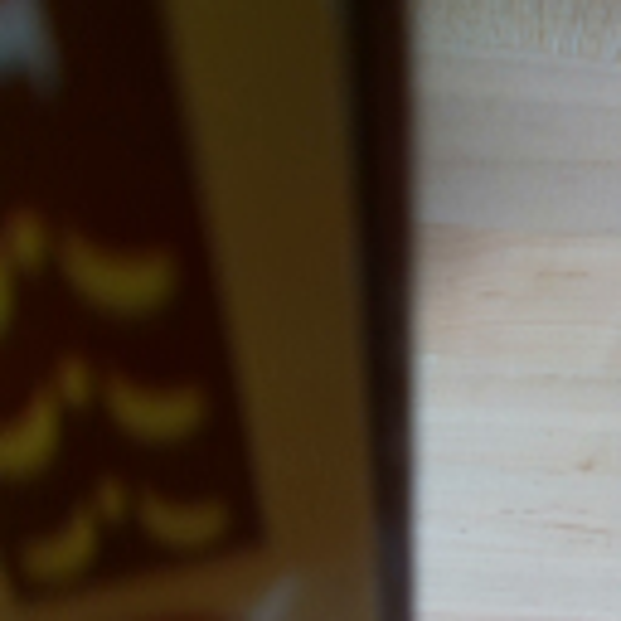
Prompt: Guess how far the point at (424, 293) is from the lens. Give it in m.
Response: 0.187 m

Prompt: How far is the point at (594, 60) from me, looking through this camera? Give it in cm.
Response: 15.6 cm

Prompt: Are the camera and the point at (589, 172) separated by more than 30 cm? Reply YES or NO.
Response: NO

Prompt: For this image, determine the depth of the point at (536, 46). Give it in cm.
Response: 15.4 cm

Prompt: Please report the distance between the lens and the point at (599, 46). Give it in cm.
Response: 15.4 cm

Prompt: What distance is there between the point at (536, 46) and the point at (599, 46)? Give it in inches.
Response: 0.6 in

